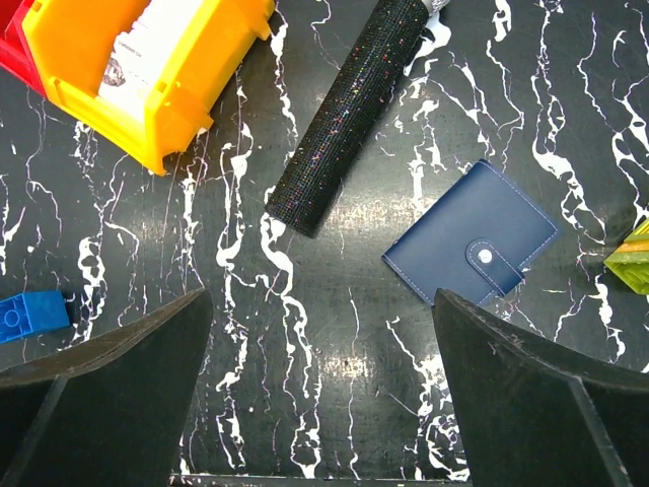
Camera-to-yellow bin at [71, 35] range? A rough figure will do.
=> 301 millimetres
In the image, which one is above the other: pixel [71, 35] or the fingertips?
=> pixel [71, 35]
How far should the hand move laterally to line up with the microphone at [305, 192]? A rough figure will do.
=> left by 13 millimetres
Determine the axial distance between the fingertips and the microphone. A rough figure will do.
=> 139 millimetres
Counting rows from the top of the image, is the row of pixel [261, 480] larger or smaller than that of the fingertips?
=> larger
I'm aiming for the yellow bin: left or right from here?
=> left
